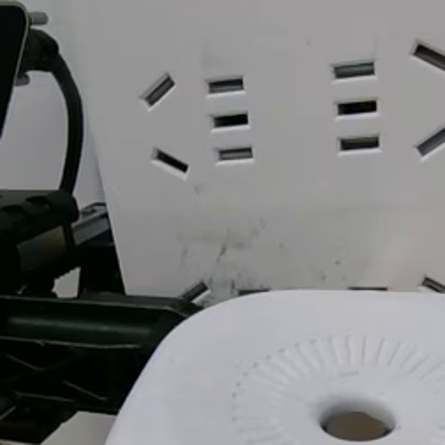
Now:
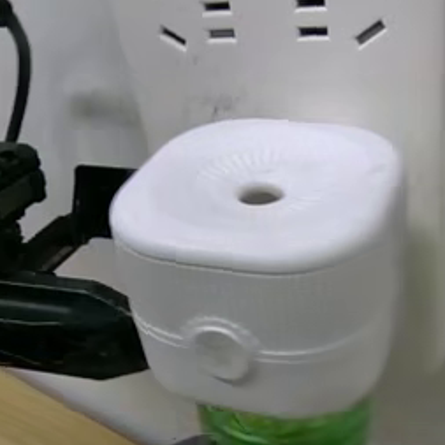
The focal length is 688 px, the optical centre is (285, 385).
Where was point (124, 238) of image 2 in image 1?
moved
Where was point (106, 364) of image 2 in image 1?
moved
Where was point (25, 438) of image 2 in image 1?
out of view
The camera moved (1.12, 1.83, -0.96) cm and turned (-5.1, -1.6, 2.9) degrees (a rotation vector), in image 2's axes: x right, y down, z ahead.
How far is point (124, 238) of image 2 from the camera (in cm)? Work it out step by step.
Match in image 1: it moved, so can't triangulate
Depth by eye ≈ 12.9 cm
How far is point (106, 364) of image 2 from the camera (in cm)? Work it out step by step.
Match in image 1: it moved, so can't triangulate
Depth by eye ≈ 18.3 cm
